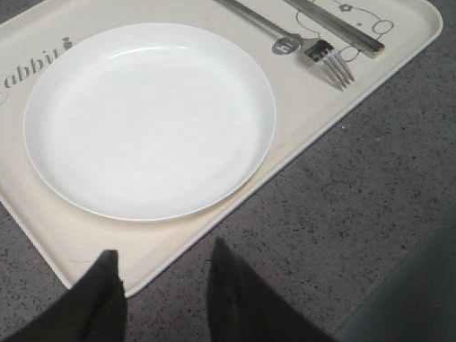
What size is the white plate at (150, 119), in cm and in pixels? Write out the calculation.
Physical size: about 18.2 cm
Edge pixels: (24, 122), (275, 122)
Apparent size = 275 - 24 = 251 px
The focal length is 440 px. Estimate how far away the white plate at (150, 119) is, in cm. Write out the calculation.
Depth = focal length * physical size / apparent size = 440 * 18.2 / 251 = 31.9 cm
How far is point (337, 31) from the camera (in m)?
0.381
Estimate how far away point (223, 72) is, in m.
0.356
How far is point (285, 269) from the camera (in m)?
0.277
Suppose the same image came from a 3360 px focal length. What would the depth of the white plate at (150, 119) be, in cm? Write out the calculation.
Depth = focal length * physical size / apparent size = 3360 * 18.2 / 251 = 243.6 cm
